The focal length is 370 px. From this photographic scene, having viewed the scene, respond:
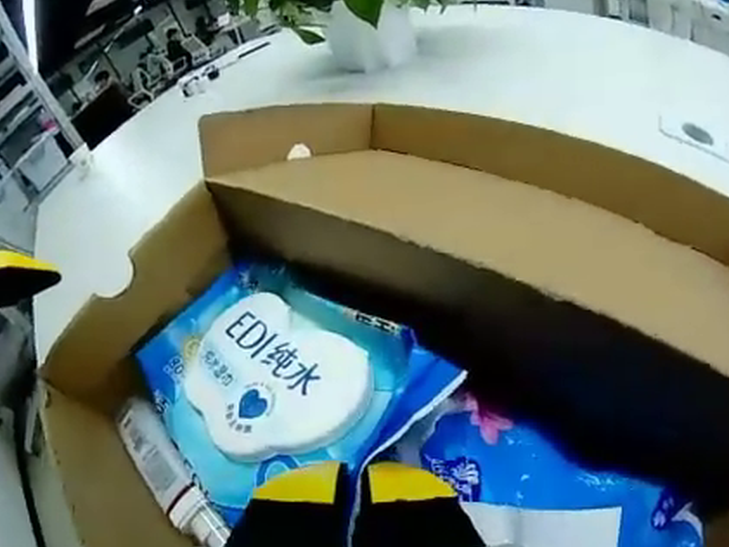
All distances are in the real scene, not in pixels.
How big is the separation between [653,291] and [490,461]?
8.0cm

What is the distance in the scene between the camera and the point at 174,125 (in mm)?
701

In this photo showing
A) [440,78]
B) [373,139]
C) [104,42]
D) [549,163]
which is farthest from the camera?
[104,42]

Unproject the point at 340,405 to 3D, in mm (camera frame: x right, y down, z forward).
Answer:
(-9, 49, 129)

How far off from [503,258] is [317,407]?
0.086 meters

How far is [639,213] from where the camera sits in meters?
0.170

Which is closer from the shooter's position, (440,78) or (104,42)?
(440,78)

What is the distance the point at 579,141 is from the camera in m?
0.183

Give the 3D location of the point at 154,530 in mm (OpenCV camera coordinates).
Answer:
(-93, 112, 111)

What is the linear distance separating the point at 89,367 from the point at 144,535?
10.2 cm

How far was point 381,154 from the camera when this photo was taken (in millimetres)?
259

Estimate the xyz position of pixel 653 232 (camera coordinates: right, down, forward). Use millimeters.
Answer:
(170, -28, 164)

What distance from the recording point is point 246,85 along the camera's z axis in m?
0.694

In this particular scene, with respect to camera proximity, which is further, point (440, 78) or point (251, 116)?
point (440, 78)

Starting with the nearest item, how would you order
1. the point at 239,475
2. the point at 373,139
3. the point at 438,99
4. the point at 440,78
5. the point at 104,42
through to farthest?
the point at 239,475 → the point at 373,139 → the point at 438,99 → the point at 440,78 → the point at 104,42

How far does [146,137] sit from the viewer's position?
743mm

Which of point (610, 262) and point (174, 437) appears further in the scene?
point (174, 437)

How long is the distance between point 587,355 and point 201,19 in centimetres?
665.6

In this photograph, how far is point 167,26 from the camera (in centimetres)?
426.4

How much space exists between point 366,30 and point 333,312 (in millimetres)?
466

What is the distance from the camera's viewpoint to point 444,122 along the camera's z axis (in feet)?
0.790

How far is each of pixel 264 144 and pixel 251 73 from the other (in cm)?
71.6

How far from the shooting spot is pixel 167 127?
71.5cm
